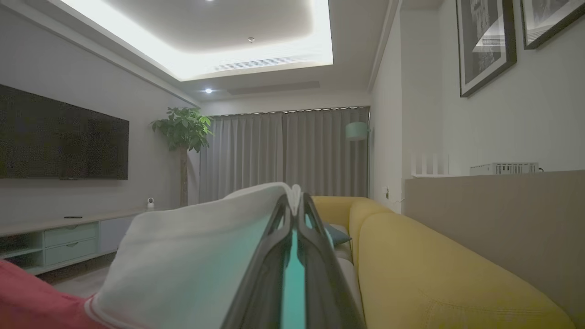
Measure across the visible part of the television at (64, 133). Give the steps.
Actual size ~ 73.3 cm
Endpoints: (64, 102), (64, 179)
Size in pixels = 179 - 102 = 77 px
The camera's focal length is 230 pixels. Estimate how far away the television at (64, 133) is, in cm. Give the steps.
Distance = focal length * actual size / size in pixels = 230 * 73.3 / 77 = 218.9 cm
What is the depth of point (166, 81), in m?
3.36
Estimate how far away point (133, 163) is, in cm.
284.5
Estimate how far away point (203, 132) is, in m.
3.49
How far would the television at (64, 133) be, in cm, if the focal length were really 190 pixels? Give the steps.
Distance = focal length * actual size / size in pixels = 190 * 73.3 / 77 = 180.9 cm
